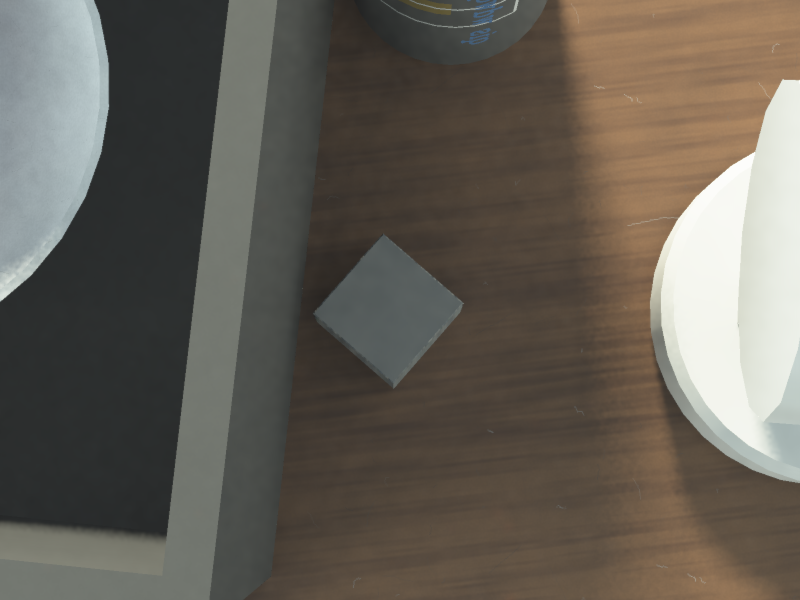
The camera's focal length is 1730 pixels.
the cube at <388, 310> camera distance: 0.62 metres.
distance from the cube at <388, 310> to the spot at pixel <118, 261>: 0.11 metres.
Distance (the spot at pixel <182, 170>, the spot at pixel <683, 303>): 0.20 metres.
